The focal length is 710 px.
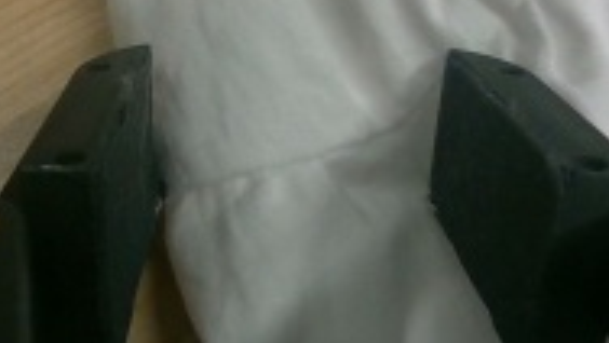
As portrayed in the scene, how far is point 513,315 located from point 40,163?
2.16 inches

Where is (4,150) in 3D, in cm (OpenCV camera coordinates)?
(-4.9, -0.3, 11.1)

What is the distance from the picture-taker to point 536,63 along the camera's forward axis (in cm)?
11.6

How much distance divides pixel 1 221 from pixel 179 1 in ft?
0.18

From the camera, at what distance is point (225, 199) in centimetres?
9.8

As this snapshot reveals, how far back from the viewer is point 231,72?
10.5 cm

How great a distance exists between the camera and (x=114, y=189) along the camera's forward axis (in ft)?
0.25

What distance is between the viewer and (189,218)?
0.10 m

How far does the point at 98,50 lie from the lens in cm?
11.0

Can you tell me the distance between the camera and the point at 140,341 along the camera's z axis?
9.2 centimetres

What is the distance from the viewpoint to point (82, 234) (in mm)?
72

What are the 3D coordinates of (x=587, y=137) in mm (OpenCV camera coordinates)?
(30, -4, 80)

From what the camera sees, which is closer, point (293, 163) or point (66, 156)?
point (66, 156)

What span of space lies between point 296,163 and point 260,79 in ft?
0.05

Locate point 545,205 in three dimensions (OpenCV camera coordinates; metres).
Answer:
(0.025, 0.003, 0.076)

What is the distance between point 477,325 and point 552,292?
19 mm

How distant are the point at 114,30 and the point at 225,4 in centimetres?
1.8

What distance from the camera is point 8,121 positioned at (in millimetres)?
113
